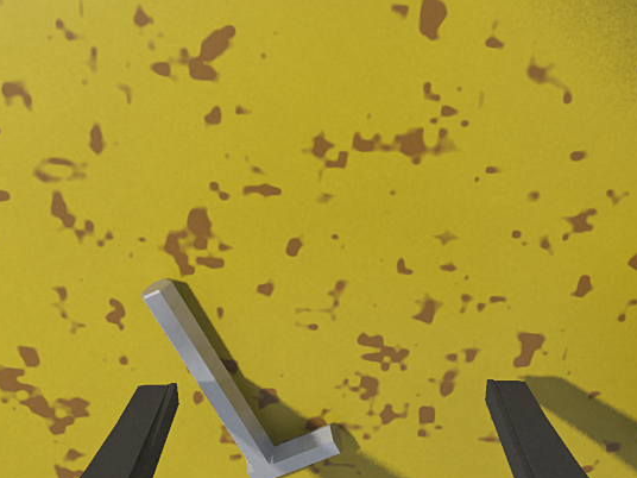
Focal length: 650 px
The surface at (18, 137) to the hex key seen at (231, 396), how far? 7.4 centimeters
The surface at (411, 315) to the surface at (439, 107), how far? 4.9 centimeters
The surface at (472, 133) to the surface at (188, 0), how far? 6.4 centimeters
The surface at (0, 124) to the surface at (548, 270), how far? 12.4 centimeters
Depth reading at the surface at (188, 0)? 12.7 centimeters
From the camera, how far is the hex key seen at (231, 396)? 15.5 centimeters
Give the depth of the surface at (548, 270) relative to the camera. 14.7 centimeters
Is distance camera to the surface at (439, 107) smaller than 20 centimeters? Yes
